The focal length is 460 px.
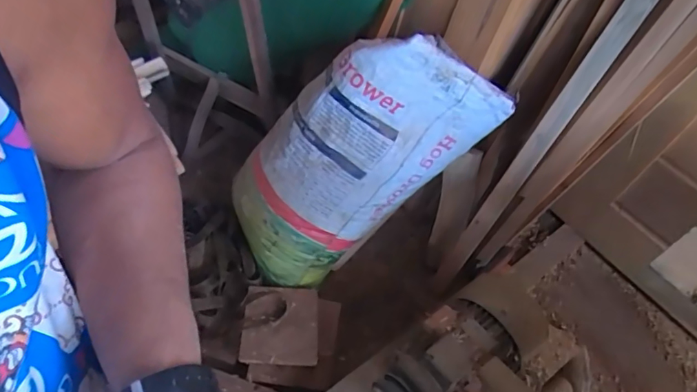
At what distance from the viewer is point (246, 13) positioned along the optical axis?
3.970 ft

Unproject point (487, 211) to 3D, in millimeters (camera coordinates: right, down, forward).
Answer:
(387, 43, 1307)

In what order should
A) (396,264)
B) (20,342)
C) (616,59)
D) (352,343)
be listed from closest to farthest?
(20,342) → (616,59) → (352,343) → (396,264)

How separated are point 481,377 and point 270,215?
2.146 ft

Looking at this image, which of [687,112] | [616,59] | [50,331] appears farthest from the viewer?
[687,112]

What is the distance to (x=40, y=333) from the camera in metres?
0.275

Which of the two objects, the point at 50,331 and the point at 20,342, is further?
the point at 50,331

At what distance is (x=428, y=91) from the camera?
1022mm

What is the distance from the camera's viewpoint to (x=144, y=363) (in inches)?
10.43

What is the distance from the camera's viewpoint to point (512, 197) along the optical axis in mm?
1268

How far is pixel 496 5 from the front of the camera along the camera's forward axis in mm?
1147

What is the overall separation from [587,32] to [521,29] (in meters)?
0.168

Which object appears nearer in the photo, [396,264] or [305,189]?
[305,189]

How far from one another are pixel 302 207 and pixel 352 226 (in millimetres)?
154

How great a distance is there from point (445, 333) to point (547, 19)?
0.784 m

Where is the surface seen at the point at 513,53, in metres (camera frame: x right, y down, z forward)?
(0.433, -0.374, 1.232)

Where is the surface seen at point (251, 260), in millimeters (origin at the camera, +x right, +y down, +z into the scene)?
(-295, 196, 1393)

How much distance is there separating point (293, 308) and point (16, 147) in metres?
1.139

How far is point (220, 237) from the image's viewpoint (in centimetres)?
150.5

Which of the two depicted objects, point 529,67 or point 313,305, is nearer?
point 529,67

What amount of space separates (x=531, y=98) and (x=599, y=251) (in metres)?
0.680

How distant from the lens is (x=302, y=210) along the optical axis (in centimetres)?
121.1

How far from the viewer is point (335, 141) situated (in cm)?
110.3
